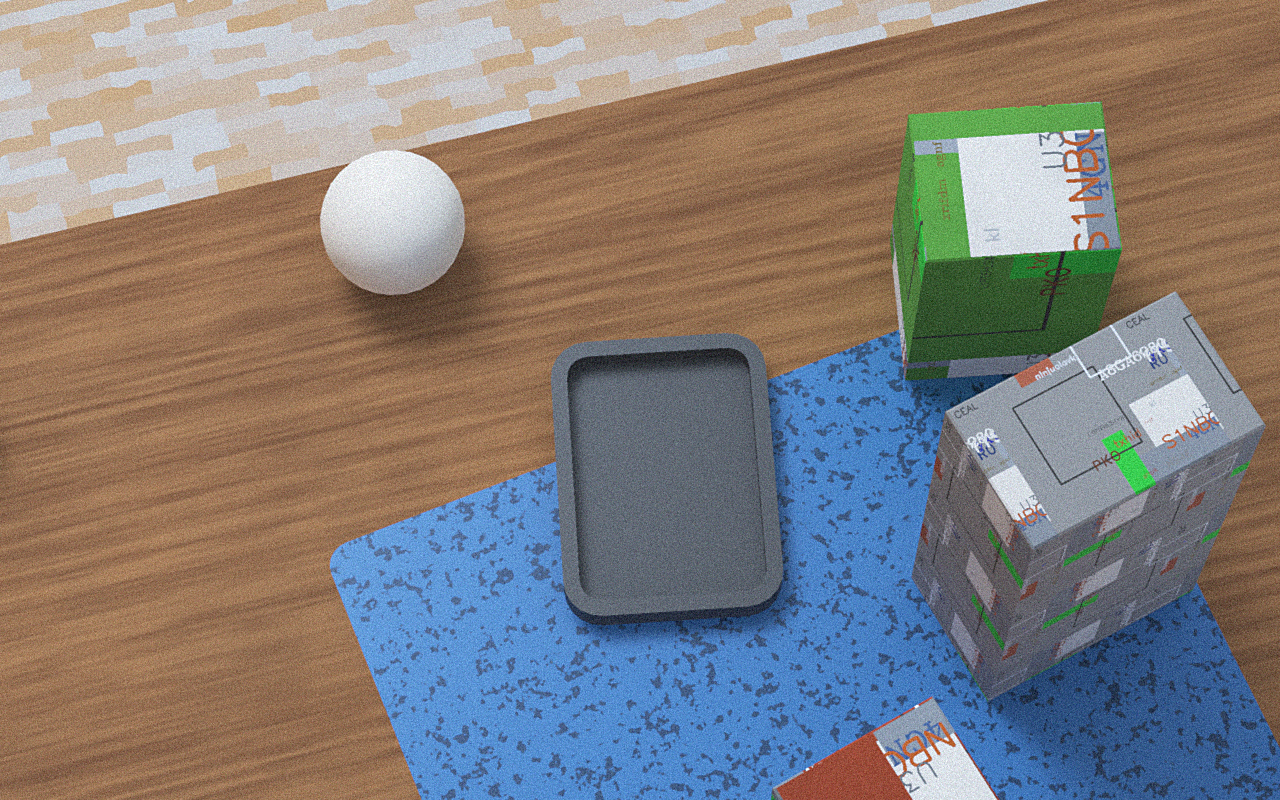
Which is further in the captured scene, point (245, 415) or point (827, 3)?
point (827, 3)

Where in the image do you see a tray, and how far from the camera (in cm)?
(666, 479), 131.3 cm

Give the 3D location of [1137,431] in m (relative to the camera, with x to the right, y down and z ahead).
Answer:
(0.168, 0.011, 1.138)

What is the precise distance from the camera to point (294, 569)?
4.275 ft

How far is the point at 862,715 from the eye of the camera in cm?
127.9

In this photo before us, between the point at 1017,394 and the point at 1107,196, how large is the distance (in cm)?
12.5

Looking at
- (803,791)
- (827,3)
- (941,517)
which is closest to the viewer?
(803,791)

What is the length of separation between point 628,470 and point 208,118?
996 millimetres

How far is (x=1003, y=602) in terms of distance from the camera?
1.19m

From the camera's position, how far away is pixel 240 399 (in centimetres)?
133.0

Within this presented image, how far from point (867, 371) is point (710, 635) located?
126 millimetres

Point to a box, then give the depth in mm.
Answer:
(1081, 494), 1129 mm

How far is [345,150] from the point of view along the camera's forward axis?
2235 mm

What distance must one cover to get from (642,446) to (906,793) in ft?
1.22

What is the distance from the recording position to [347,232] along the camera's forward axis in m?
1.30

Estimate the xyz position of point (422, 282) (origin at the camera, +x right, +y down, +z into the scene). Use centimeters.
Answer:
(-8.5, -4.6, 131.8)

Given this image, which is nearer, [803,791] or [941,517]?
[803,791]

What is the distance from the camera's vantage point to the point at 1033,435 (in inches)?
44.77

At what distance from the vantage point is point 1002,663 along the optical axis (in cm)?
123.9
